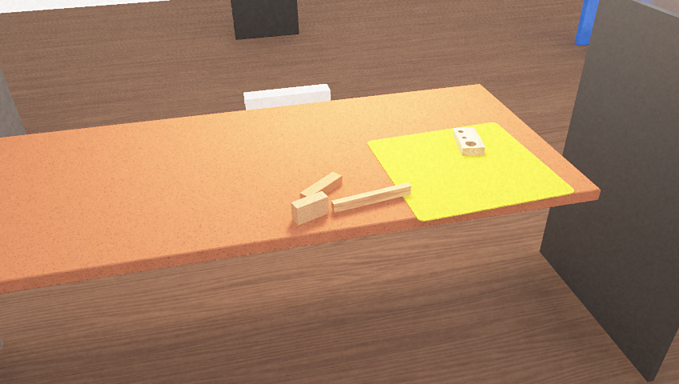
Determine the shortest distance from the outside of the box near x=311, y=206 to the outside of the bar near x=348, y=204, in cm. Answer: 0.8
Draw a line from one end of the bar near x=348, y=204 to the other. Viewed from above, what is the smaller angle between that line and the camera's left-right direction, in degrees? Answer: 21
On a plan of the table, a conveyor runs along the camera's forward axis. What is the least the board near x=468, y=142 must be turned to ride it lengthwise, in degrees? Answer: 1
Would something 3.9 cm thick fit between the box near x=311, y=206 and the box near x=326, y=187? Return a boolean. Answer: False
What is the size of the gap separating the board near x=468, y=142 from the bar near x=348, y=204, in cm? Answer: 18.9
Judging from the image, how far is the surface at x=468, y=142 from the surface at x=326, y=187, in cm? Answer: 35.8
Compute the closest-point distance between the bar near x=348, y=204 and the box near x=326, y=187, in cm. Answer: 4.4
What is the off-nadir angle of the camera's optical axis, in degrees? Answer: 56
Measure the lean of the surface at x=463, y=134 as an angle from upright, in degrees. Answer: 88
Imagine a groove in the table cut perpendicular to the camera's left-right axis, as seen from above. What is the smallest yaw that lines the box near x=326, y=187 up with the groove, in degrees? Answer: 40
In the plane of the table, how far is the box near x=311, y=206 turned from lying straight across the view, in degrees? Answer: 33
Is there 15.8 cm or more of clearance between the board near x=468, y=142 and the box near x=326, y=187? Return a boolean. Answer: True
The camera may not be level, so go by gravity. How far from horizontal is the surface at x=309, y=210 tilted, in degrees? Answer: 90
